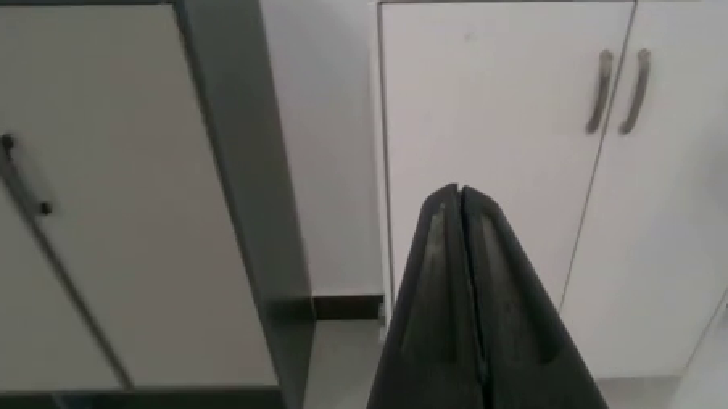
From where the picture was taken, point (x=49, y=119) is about 59 cm away.
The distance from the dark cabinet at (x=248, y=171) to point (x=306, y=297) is 42 cm.
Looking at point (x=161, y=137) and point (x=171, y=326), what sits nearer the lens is point (x=161, y=137).
